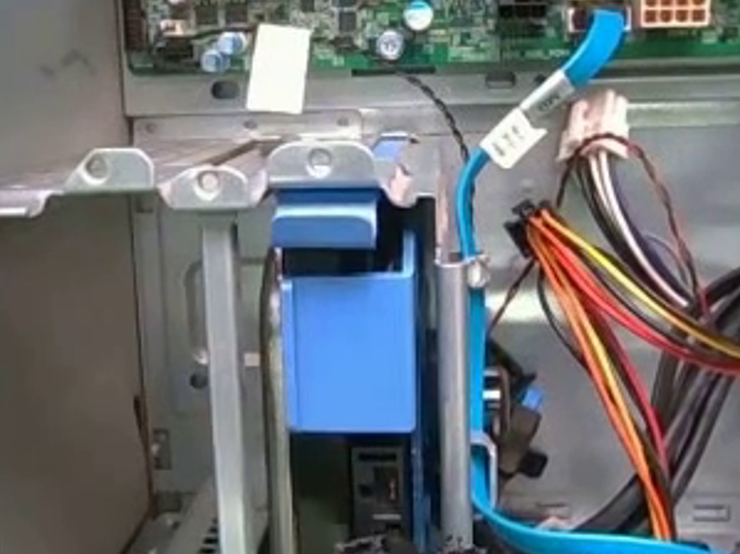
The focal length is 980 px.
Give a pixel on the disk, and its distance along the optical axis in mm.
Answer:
(347, 332), 161 mm

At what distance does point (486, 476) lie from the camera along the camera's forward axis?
0.784 feet

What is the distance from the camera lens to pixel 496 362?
31.5 centimetres

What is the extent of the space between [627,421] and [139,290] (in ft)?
0.535

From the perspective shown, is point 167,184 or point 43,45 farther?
point 43,45

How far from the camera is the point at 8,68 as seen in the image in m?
0.225

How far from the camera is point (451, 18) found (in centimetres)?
28.5

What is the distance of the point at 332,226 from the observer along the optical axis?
0.153 m

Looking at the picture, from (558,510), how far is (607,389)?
0.092 meters

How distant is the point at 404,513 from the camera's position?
0.172 m

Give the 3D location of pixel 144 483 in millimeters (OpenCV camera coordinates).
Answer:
(-73, 66, 317)

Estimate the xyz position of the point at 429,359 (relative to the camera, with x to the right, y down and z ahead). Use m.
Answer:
(0.010, 0.014, 0.172)

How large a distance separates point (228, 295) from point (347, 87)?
147 mm

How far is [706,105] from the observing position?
0.295 metres

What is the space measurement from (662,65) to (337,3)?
0.322ft

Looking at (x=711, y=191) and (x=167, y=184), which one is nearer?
(x=167, y=184)

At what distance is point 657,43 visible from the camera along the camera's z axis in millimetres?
284

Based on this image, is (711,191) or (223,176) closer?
(223,176)
